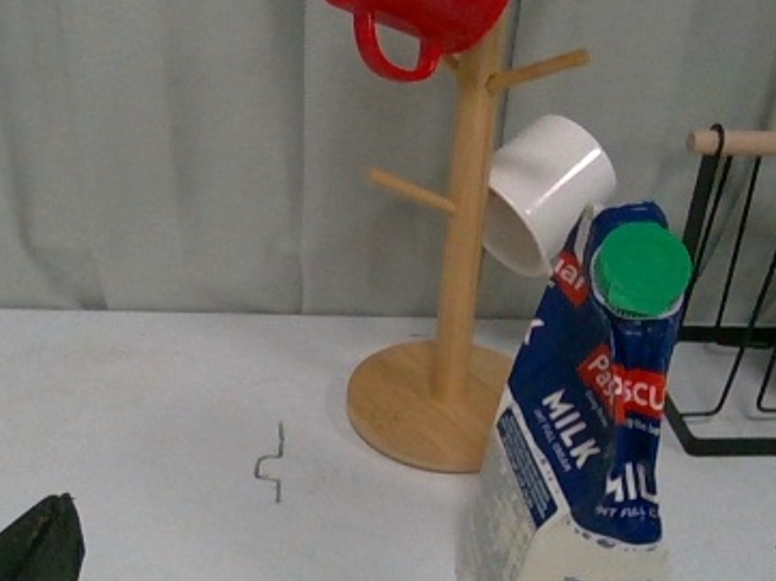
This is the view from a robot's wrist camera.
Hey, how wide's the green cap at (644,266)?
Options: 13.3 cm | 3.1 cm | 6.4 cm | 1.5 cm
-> 3.1 cm
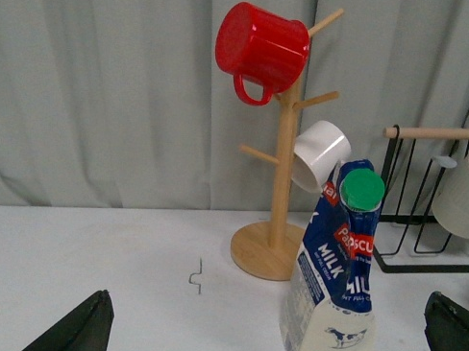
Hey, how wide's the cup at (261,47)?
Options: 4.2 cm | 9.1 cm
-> 9.1 cm
